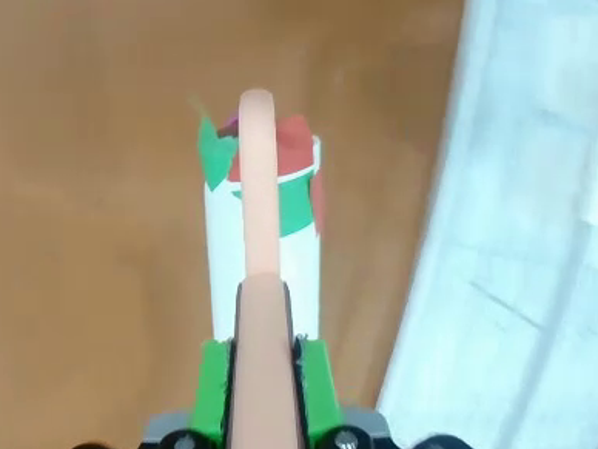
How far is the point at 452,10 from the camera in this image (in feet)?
1.20

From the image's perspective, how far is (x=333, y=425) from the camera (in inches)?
4.32

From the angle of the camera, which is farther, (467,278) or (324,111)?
(467,278)

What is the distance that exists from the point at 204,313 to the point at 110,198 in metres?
0.10

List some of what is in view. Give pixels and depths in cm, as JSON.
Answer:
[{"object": "table", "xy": [0, 233], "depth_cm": 30.5}]

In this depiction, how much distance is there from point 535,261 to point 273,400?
1.259 ft

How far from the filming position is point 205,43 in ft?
1.05

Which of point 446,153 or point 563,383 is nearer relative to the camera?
point 446,153

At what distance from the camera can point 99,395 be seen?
1.152 feet

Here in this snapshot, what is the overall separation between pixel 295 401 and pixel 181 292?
0.799 feet

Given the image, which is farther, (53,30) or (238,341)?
(53,30)

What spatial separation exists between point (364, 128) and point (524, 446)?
0.36 metres

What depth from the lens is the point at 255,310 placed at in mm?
145

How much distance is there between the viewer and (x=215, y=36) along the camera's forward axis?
1.051 ft

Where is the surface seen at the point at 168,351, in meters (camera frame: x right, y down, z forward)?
(-0.086, 0.084, 0.359)

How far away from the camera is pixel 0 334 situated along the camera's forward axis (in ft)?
1.05

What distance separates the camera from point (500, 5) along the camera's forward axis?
1.213 ft

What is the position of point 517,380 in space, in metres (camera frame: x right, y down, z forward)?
(0.200, 0.140, 0.471)
